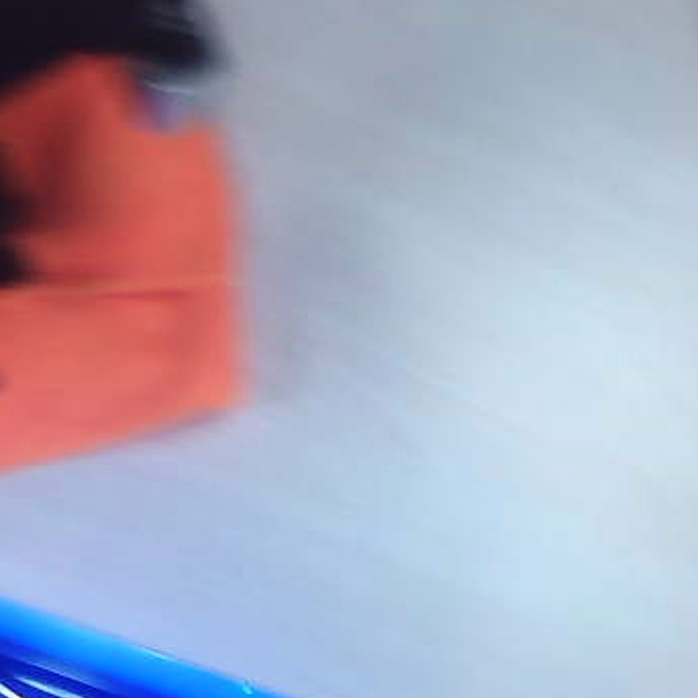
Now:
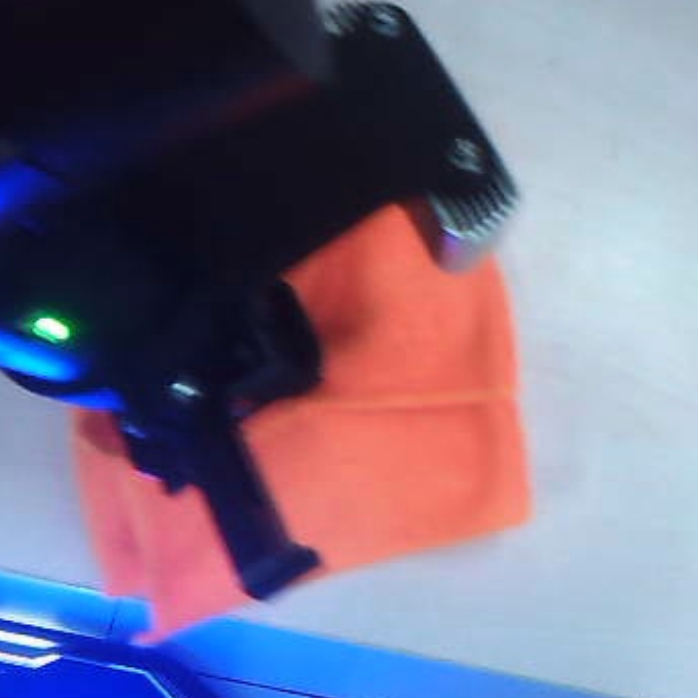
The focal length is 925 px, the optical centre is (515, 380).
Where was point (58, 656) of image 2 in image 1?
out of view
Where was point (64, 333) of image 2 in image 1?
moved
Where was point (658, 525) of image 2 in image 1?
out of view
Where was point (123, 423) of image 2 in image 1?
moved
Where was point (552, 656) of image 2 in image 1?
out of view
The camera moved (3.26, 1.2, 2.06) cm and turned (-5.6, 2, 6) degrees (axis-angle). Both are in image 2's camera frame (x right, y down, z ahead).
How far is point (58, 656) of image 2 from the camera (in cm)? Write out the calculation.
Match in image 1: out of view, so can't triangulate
Depth by eye ≈ 86.8 cm
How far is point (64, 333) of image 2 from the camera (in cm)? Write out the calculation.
Match in image 1: it moved, so can't triangulate
Depth by eye ≈ 19.2 cm
